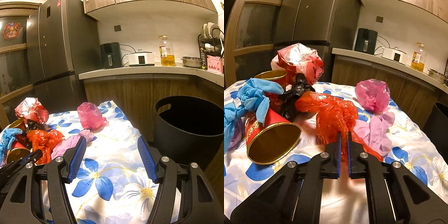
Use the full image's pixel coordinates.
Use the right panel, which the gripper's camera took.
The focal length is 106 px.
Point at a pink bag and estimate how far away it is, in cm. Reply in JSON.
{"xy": [372, 94], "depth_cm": 27.2}
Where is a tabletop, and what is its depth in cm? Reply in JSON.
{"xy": [423, 154], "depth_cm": 15.8}
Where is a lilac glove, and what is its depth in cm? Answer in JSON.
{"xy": [377, 130], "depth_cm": 16.6}
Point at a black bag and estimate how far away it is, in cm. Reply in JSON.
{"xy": [295, 95], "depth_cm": 15.7}
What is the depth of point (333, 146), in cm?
9.3
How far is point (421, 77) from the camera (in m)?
0.623
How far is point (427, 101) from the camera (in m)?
0.683
